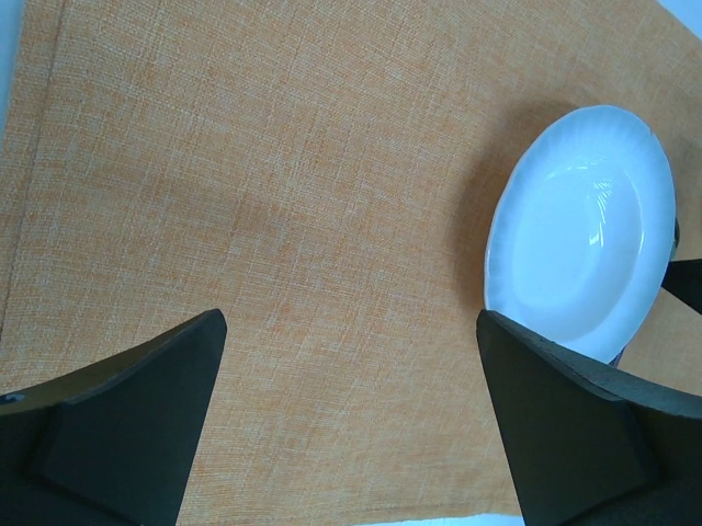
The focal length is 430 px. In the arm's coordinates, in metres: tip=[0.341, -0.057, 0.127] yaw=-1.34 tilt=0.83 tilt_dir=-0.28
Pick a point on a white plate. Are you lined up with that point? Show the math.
White plate: at (584, 229)
Spot straight below the gripper: (266, 272)
Error right in the picture ≈ 0.259 m
Error up in the picture ≈ 0.012 m
Picture right, in the arm's axes = (cos(yaw), sin(yaw)) = (cos(-1.34), sin(-1.34)) = (0.229, -0.973)
Picture up, in the arm's axes = (-sin(yaw), cos(yaw)) = (0.973, 0.229)
Move = error right × picture right + error up × picture up = 0.259 × (0.229, -0.973) + 0.012 × (0.973, 0.229) = (0.071, -0.249) m
Goal = tip + move = (0.341, -0.057) + (0.071, -0.249) = (0.412, -0.306) m
Length of the move = √(0.071² + (-0.249)²) = 0.259 m
Lined up (within 0.02 m)? 0.259 ≥ 0.02, so no
